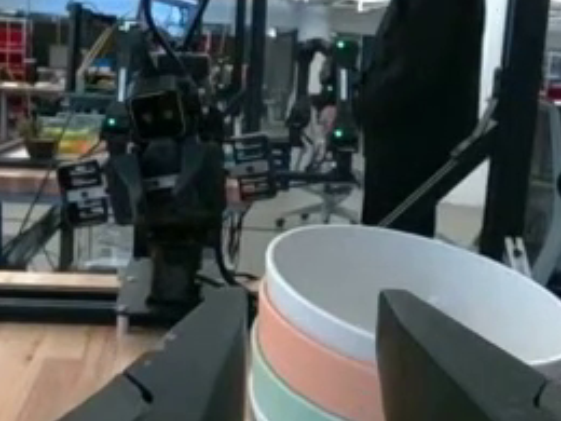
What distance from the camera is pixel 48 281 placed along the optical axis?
2.799 ft

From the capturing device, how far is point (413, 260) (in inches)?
15.70

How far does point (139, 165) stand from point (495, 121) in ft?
1.286

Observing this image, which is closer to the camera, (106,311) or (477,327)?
(477,327)

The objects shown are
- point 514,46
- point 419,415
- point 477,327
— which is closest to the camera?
point 419,415

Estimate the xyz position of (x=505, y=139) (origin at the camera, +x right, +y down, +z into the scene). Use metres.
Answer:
(0.245, -0.078, 0.767)

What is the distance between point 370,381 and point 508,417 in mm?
227

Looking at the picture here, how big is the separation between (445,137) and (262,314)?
5.429ft

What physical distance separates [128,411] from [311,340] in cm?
23.7

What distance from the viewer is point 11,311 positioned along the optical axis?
0.750 metres

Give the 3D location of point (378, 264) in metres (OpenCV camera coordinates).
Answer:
(0.055, 0.031, 0.401)

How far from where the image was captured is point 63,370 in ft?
2.094

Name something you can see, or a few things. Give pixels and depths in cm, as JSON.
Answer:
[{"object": "person", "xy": [430, 46], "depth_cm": 184.6}]

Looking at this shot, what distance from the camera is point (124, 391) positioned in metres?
0.071

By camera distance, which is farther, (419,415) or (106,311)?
(106,311)

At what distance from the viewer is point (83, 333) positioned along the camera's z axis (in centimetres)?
72.4

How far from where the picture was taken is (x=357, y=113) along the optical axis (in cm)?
197.7

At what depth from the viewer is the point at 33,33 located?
209.91 inches
